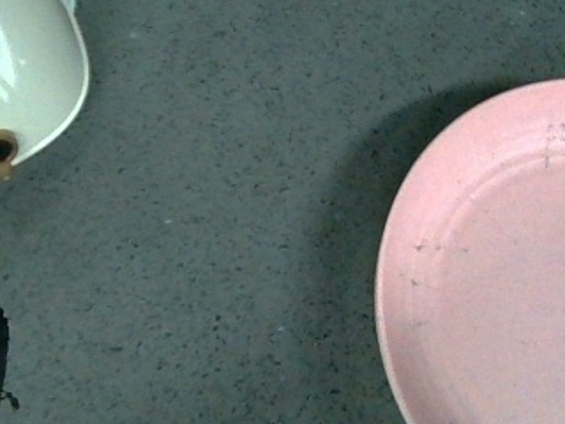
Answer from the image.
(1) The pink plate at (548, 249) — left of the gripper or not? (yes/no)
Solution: No.
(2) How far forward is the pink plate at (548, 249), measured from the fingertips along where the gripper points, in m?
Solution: Approximately 0.201 meters.
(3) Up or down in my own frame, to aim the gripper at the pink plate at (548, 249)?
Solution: Down.
